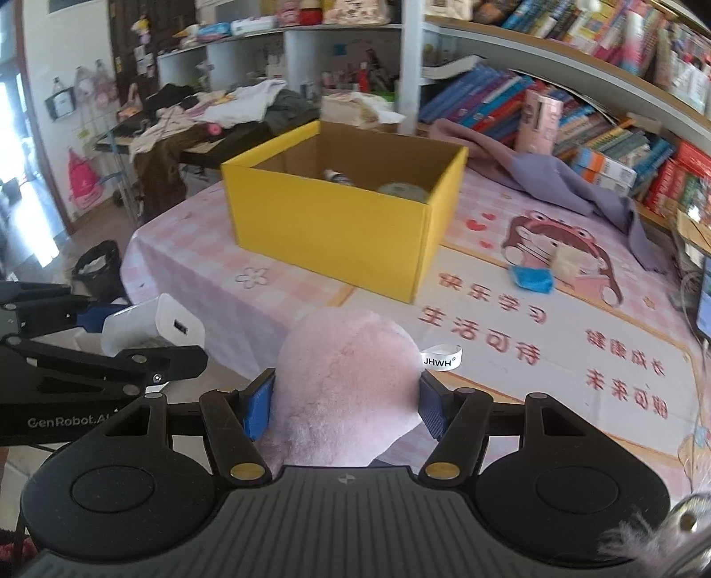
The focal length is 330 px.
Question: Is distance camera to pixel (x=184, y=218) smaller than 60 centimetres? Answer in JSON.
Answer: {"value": true}

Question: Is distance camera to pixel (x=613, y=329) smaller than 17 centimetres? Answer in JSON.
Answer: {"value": false}

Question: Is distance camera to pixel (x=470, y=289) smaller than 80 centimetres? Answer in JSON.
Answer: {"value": true}

